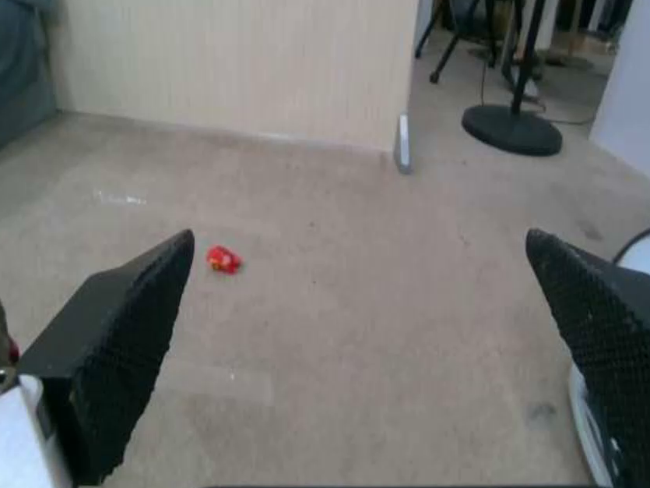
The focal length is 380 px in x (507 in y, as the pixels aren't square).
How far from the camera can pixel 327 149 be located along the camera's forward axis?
129.7cm

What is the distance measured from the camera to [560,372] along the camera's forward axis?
66.4 cm

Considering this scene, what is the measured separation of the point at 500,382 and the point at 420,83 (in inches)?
63.82

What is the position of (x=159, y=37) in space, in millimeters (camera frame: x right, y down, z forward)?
(-557, -522, 1270)

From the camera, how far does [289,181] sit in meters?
1.112

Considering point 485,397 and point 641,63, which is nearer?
point 485,397

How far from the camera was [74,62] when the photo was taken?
1.339 meters

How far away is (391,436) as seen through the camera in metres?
0.551

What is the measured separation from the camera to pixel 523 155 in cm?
142.2

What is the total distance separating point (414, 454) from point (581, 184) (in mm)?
1112

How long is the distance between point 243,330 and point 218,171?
0.544m

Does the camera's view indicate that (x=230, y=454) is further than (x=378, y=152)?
No

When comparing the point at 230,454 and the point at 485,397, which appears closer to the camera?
the point at 230,454

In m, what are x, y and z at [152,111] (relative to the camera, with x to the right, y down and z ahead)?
(-0.635, -0.365, 1.395)

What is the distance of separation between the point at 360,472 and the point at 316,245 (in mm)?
448

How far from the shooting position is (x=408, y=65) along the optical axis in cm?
123.4

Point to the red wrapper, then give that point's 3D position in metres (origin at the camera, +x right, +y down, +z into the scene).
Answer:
(223, 259), at (-0.209, 0.024, 0.791)

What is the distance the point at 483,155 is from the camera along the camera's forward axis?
4.540 ft
